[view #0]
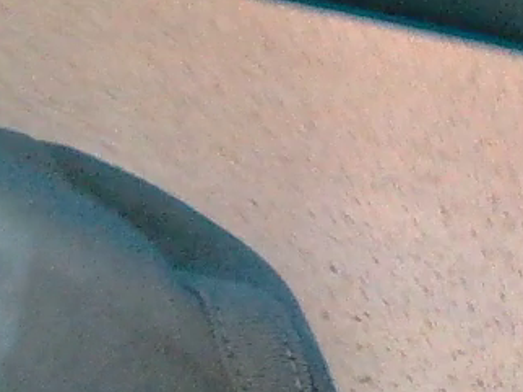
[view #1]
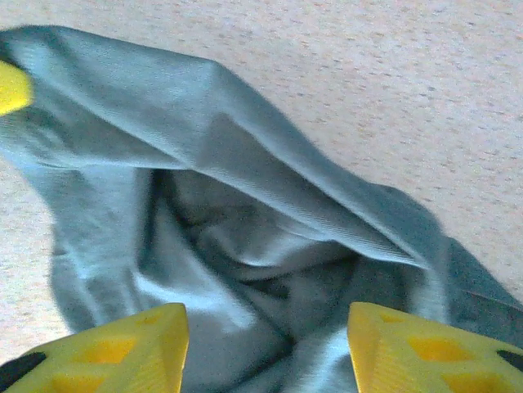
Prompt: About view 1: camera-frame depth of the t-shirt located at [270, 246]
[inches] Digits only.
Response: 6.8

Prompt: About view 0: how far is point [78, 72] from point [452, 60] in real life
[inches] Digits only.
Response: 11.0

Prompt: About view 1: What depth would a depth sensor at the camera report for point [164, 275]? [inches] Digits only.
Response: 7.3

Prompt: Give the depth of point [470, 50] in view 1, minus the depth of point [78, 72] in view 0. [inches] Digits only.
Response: -8.8

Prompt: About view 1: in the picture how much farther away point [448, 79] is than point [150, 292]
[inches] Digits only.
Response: 3.0

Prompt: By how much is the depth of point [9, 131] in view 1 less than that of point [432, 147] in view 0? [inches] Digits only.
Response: 11.0

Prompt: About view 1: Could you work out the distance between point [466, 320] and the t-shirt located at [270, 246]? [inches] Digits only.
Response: 6.4

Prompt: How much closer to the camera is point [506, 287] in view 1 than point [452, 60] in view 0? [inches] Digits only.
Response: 9.9

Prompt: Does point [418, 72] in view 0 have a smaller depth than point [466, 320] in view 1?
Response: no

